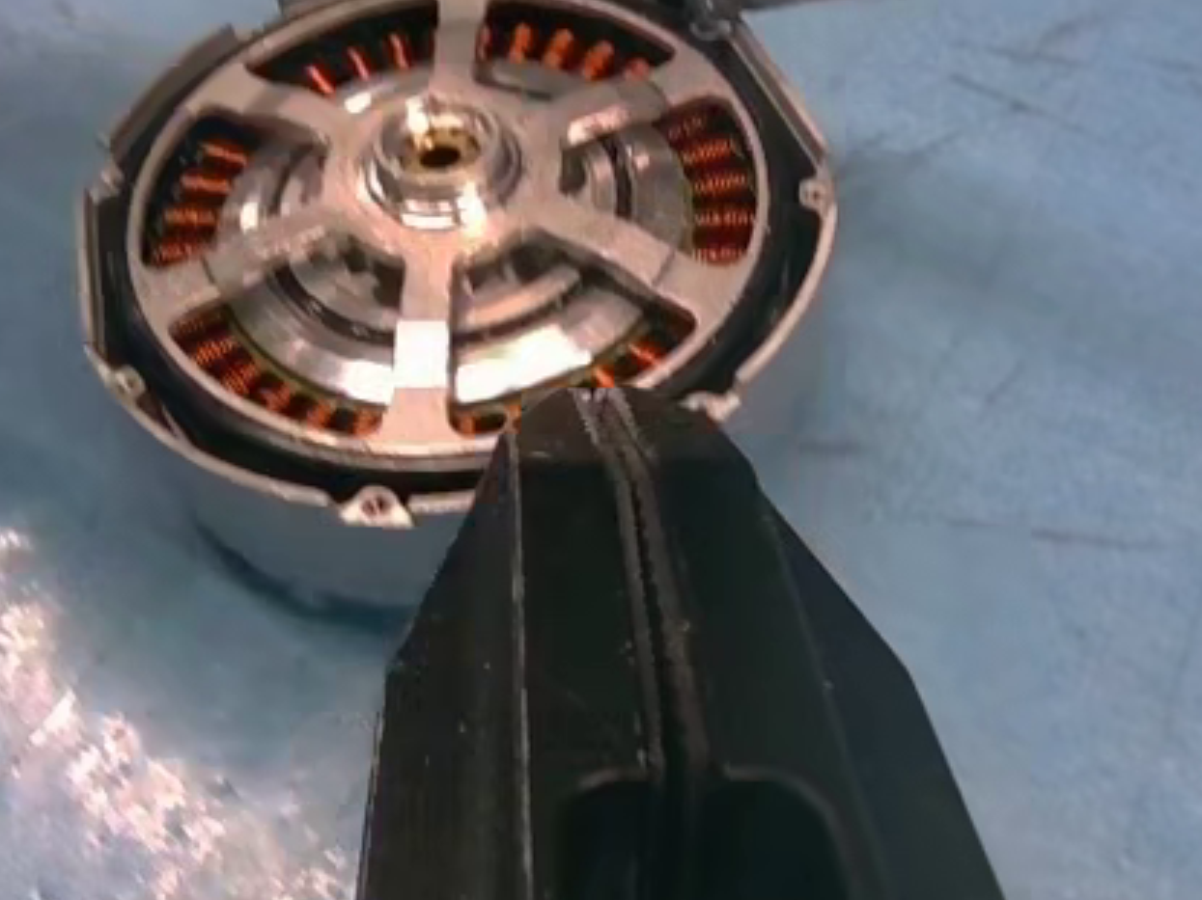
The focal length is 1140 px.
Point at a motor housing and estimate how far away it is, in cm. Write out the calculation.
Pixel: (450, 253)
Edge pixels: (140, 425), (761, 47)
Apparent span = sqrt((761 - 140)**2 + (425 - 47)**2) = 727 px
True span ~ 9.1 cm
Depth = focal length * true span / apparent span = 1140 * 9.1 / 727 = 14.3 cm
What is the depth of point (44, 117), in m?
0.205
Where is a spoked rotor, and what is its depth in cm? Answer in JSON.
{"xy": [433, 180], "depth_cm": 14.1}
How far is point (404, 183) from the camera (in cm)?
14.2
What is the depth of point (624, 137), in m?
0.147
